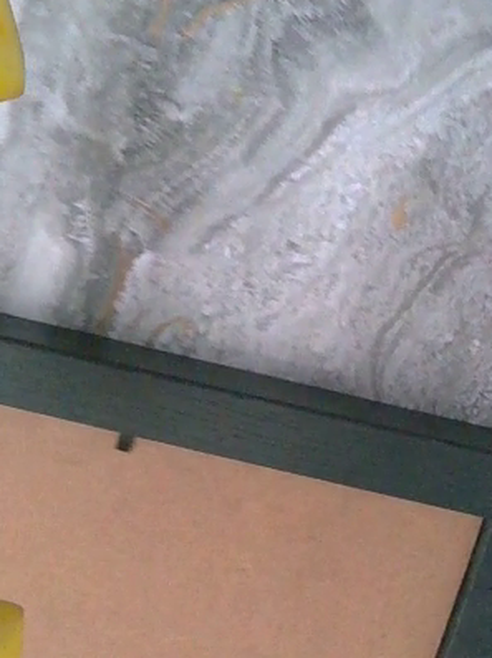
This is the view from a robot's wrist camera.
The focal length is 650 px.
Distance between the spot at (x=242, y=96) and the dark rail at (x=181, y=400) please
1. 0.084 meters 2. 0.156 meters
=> 1
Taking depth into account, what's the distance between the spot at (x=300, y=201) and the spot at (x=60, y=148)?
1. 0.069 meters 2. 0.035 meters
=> 1
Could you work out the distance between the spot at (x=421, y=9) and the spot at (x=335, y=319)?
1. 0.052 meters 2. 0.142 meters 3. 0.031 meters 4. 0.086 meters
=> 4
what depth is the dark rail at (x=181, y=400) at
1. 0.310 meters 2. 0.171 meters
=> 2
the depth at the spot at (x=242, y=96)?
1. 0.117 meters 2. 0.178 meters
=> 2
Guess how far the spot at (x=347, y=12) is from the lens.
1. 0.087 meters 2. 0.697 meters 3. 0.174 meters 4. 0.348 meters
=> 3
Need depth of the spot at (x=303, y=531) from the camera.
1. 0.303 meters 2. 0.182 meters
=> 2
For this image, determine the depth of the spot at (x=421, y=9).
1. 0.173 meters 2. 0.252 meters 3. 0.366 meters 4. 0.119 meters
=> 1
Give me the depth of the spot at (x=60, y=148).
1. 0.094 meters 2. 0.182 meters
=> 2
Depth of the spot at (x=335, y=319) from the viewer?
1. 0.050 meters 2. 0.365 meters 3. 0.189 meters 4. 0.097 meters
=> 3
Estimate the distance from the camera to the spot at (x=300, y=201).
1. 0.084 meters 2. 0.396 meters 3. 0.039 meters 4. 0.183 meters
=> 4
